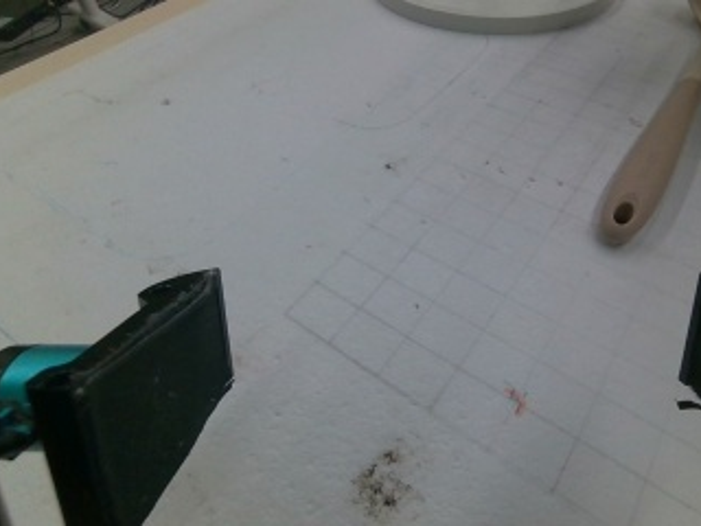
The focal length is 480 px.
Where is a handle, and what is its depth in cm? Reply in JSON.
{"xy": [640, 178], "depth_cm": 22.2}
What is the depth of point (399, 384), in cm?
17.7
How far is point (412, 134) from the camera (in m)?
0.27
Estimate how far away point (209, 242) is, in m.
0.22
